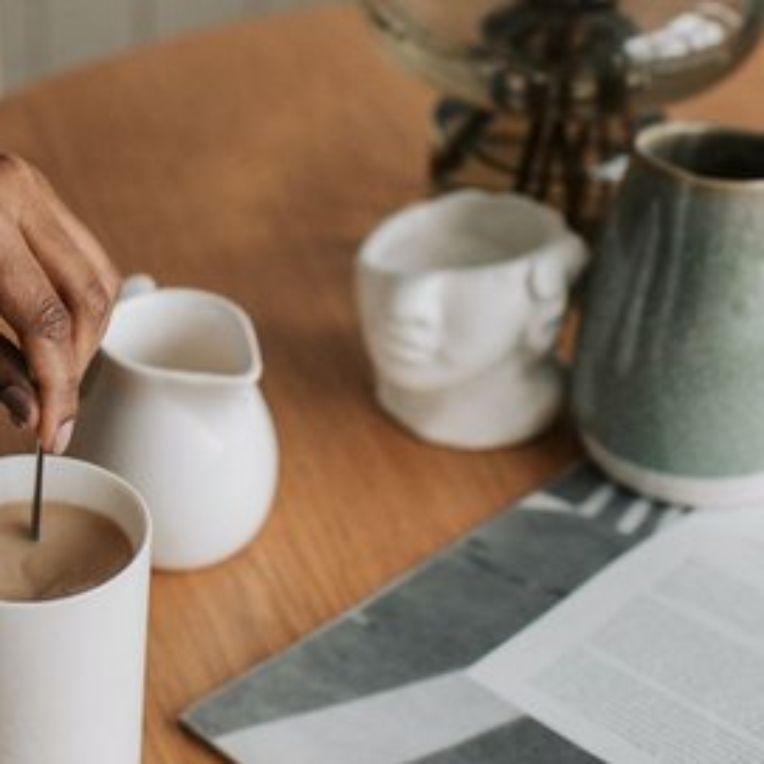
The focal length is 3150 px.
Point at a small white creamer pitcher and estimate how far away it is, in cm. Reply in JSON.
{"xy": [184, 418], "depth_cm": 117.9}
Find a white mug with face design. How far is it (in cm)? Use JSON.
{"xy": [469, 314], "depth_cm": 125.1}
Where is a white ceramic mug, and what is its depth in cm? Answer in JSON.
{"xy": [32, 692], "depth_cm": 102.9}
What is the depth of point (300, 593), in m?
1.20
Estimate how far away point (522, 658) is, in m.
1.16
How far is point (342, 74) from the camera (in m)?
1.63
